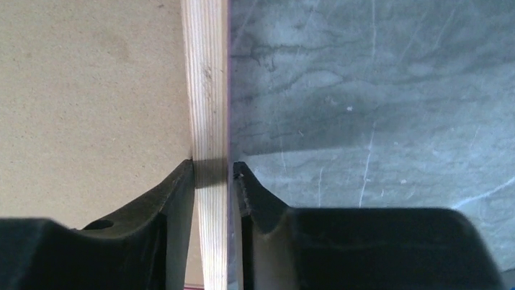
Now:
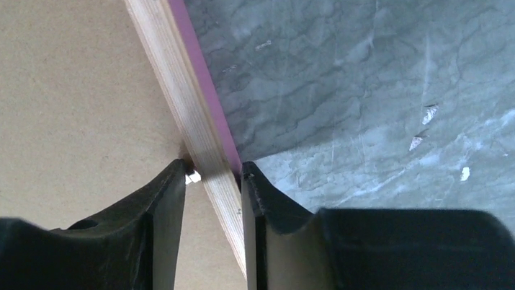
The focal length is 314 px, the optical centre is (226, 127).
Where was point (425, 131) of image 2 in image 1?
out of view
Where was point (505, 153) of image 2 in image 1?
out of view
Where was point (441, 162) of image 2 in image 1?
out of view
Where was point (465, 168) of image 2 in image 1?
out of view
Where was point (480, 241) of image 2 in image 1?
on the gripper
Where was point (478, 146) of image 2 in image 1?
out of view
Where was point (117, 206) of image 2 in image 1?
on the gripper
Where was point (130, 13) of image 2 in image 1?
out of view
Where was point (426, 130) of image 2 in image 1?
out of view
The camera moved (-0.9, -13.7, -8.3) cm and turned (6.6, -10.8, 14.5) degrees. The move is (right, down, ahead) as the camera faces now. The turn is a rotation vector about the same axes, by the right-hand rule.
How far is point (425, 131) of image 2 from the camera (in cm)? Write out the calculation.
Same point in image 1: out of view, so can't triangulate
Depth by eye ~ 14.1 cm
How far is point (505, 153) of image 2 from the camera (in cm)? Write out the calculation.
Same point in image 1: out of view, so can't triangulate
Depth by eye ~ 14.2 cm
